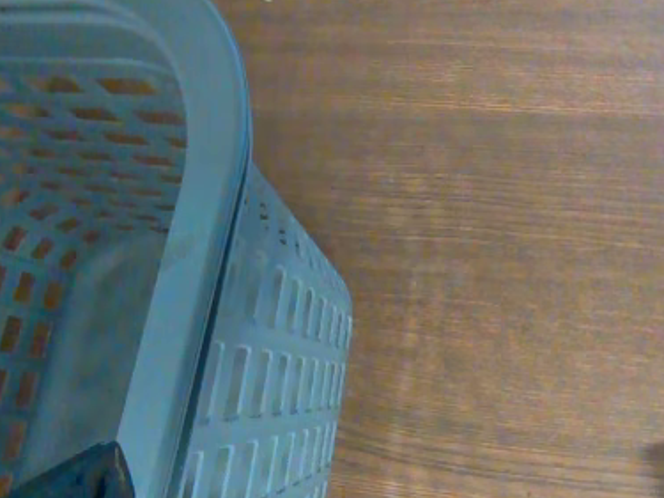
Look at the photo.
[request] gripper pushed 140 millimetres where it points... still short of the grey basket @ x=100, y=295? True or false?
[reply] true
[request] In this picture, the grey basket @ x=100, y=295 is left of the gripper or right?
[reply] left
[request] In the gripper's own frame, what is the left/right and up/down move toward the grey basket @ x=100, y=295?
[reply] left by 244 millimetres, then down by 140 millimetres
